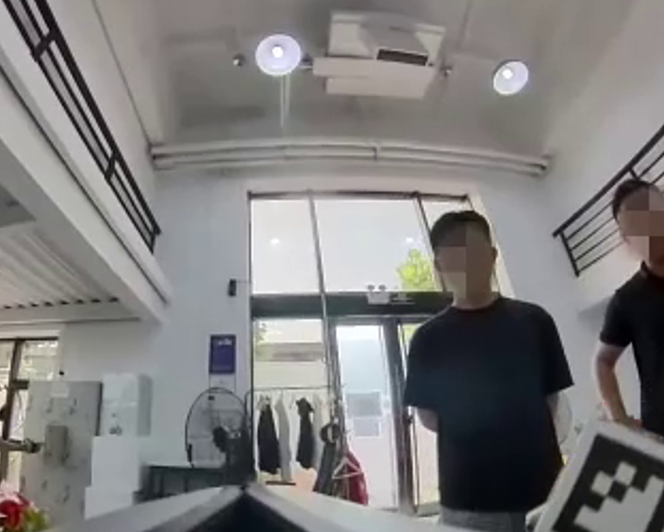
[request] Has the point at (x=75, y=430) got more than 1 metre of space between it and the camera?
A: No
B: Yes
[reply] B
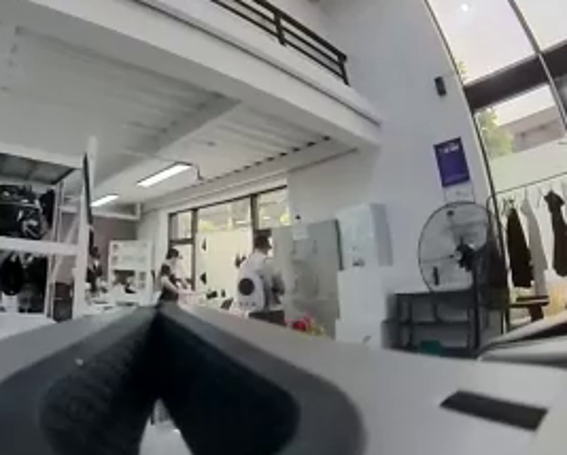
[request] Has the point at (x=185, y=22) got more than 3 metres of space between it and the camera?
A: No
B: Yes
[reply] A
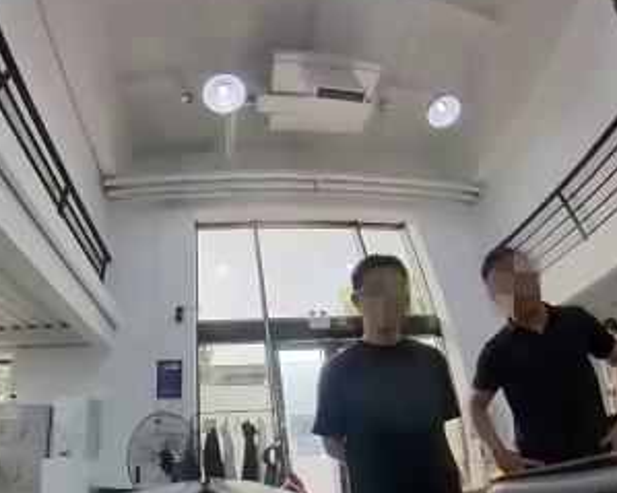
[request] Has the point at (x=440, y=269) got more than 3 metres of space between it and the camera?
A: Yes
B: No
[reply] A
